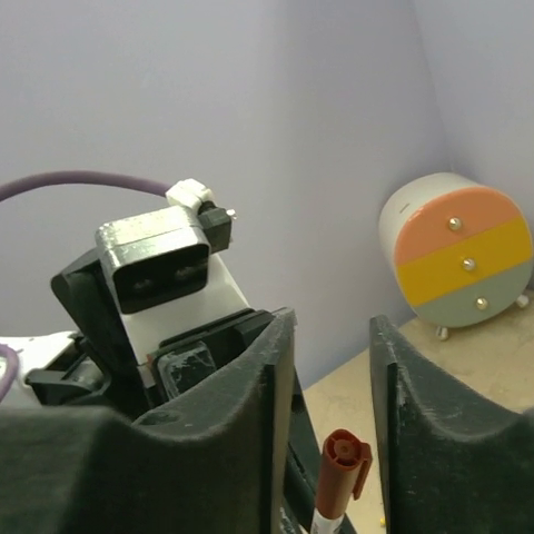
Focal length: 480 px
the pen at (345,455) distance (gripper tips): 38 mm
